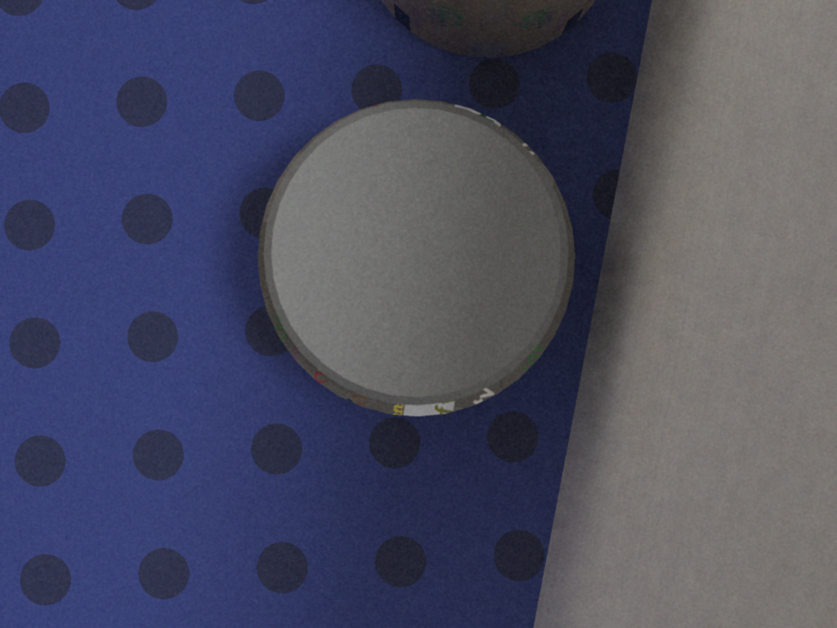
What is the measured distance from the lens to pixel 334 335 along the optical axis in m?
0.403

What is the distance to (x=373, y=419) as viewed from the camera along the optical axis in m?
0.498

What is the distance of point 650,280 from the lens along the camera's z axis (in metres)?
0.379

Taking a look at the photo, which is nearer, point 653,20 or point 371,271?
point 371,271

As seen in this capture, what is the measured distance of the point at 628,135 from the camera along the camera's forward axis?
49.3 centimetres

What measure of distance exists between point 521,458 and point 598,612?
141 mm

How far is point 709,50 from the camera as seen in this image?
35.3cm

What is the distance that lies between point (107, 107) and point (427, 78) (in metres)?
0.095

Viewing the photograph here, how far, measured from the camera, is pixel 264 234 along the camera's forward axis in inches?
16.64

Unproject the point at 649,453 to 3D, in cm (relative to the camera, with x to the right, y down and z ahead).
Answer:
(4.5, 2.7, 32.9)

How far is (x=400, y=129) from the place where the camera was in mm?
404

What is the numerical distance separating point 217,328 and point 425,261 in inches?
4.51

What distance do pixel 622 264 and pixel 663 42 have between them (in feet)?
0.196

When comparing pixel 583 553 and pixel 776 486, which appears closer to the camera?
pixel 776 486

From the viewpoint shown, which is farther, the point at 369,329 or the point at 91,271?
the point at 91,271

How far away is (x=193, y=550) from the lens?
1.632ft

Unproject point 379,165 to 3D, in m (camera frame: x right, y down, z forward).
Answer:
(-0.009, -0.035, 0.404)
